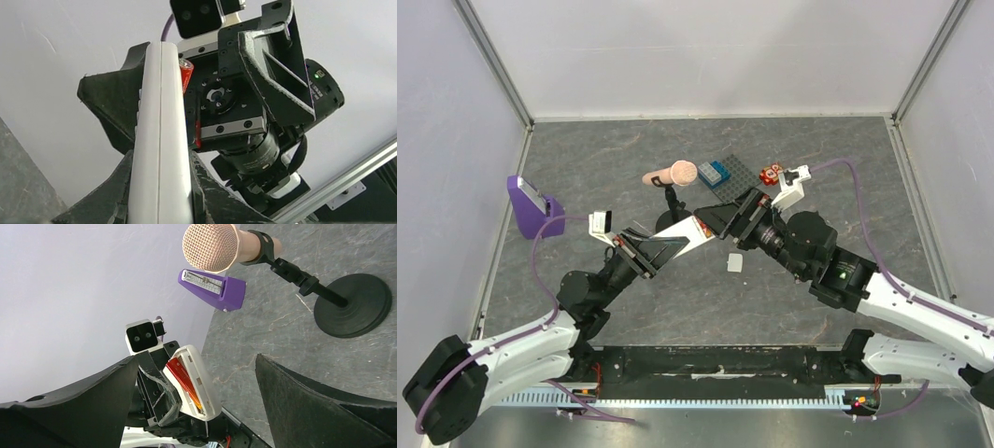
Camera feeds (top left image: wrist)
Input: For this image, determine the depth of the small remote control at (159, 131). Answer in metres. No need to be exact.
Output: 0.11
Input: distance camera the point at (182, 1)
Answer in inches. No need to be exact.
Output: 12
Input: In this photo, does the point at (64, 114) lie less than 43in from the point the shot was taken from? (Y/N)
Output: Y
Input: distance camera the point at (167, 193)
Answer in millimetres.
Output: 87
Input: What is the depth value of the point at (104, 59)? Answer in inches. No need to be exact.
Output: 30
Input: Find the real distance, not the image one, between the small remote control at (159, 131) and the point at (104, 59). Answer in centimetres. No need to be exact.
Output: 71
